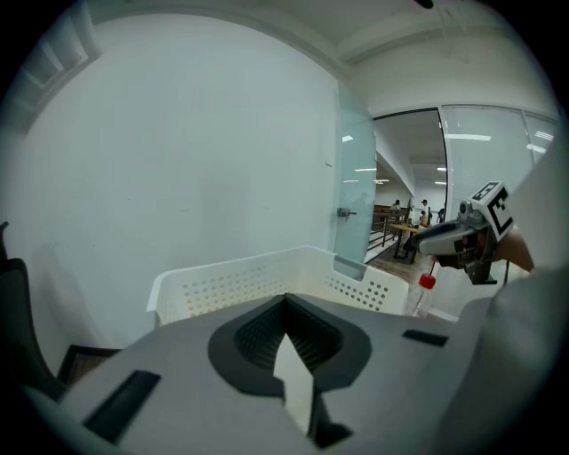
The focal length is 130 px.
Find the depth of pixel 330,174. Reply in plain English.
=> By my estimate, pixel 330,174 is 1.122 meters from the camera.
So how far is pixel 233,267 from pixel 340,289? Reply in plain English.
=> The direct distance between pixel 233,267 and pixel 340,289 works out to 0.249 meters.
What distance separates pixel 356,242 from the camera? Reply in plain English.
=> The range from the camera to pixel 356,242 is 1.479 meters.
Compared with pixel 347,195, is pixel 322,130 farther from the camera? Return a boolean.
=> false
